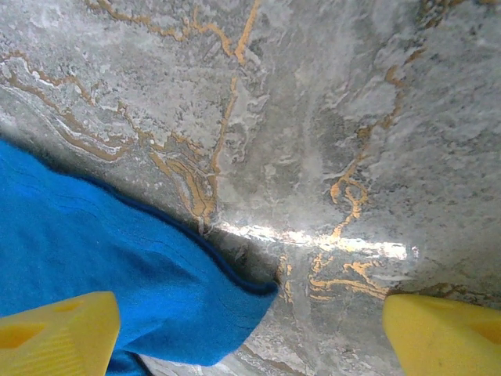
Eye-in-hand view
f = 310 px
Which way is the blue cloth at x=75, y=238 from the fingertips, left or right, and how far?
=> Left by 79 millimeters.
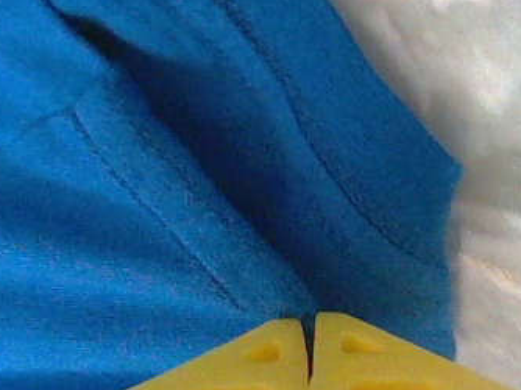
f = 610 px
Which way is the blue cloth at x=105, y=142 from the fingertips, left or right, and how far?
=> Left by 37 millimeters.
